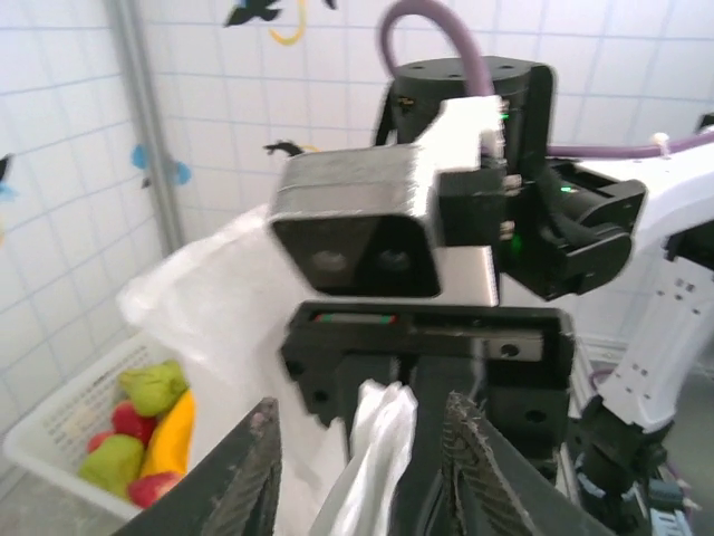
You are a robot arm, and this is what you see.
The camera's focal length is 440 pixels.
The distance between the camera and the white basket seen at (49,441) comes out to 21.1 inches.
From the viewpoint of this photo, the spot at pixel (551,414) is 5.8 inches away.
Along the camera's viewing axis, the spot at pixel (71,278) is 26.4 inches out.
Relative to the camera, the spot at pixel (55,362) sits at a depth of 25.9 inches.
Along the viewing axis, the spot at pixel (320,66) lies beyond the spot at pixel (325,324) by 21.0 inches.
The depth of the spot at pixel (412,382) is 5.2 inches.
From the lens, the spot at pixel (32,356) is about 24.3 inches away.
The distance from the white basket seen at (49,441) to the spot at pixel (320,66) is 25.4 inches.
